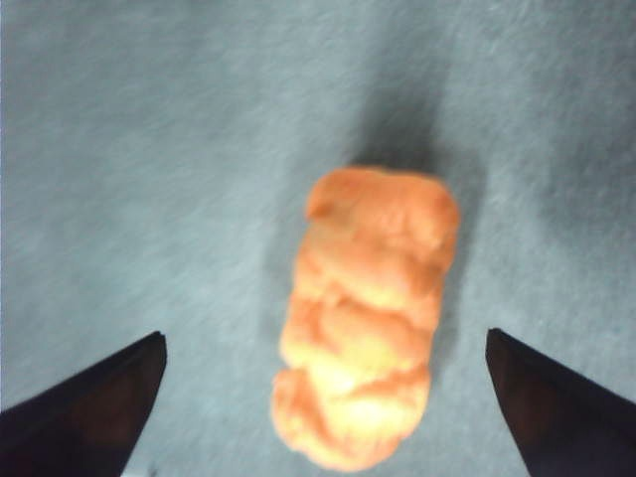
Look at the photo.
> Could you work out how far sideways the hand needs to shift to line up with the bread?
1.2 cm to the right.
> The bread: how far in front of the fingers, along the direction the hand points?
3.1 cm.
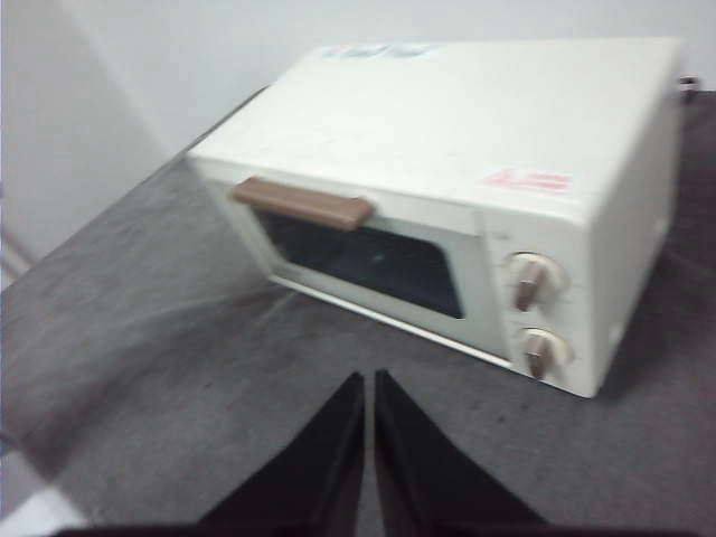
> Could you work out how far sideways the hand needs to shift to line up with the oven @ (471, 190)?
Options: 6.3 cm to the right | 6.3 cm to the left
6.3 cm to the right
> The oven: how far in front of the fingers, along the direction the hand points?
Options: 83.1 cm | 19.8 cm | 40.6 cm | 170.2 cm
19.8 cm
